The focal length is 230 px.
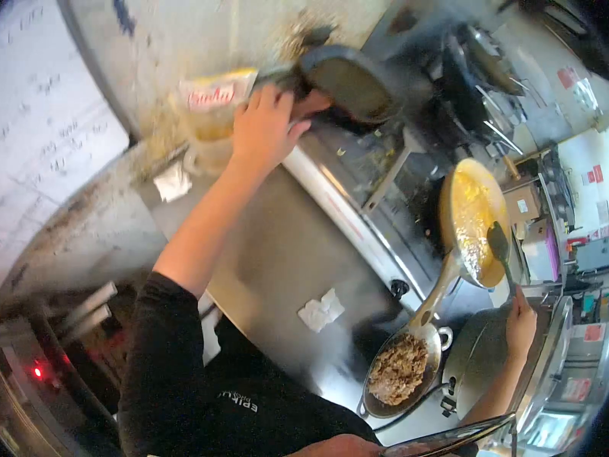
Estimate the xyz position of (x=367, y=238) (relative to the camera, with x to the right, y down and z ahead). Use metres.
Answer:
(0.132, 0.020, 0.480)

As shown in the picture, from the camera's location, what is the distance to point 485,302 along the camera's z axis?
700 millimetres

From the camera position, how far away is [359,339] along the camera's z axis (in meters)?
0.54

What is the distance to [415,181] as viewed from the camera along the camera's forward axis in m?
0.52

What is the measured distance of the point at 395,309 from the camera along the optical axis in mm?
578

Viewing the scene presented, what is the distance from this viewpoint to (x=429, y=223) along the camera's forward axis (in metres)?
0.50

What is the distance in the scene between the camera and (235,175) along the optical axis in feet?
0.91

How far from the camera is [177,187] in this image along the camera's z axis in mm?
442

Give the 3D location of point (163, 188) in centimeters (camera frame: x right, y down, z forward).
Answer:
(-30.3, -8.7, 43.6)

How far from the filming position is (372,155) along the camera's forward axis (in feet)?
1.59

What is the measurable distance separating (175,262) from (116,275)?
741 millimetres

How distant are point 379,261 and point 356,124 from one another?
31.0 centimetres

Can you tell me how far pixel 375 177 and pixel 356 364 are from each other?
17.90 inches

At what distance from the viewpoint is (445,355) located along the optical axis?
1.925 ft

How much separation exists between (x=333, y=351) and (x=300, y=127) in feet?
1.68

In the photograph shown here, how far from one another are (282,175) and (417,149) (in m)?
0.35

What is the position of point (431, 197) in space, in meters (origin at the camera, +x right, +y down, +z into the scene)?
(0.317, -0.075, 0.517)
